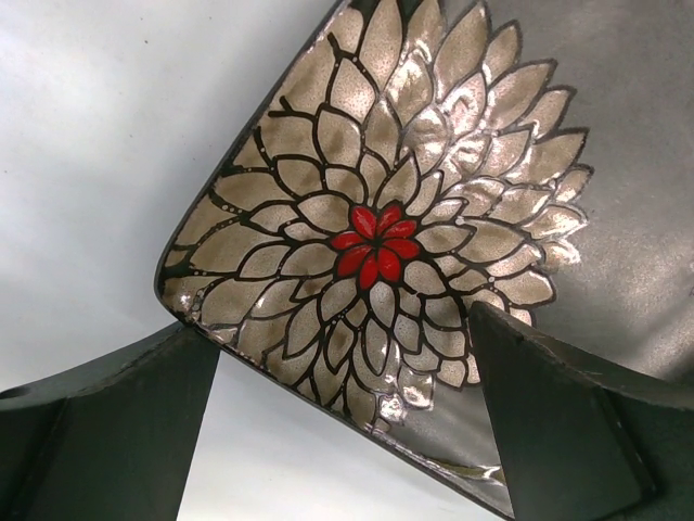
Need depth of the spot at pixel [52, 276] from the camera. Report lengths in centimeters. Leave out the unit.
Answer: 14.3
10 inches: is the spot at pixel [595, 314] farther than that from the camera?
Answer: No
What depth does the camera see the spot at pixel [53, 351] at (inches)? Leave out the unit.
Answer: 6.0
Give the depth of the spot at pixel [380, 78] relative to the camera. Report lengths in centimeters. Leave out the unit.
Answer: 12.4
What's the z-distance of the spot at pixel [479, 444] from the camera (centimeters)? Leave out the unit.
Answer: 16.8
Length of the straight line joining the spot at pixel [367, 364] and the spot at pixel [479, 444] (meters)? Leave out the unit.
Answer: 0.058
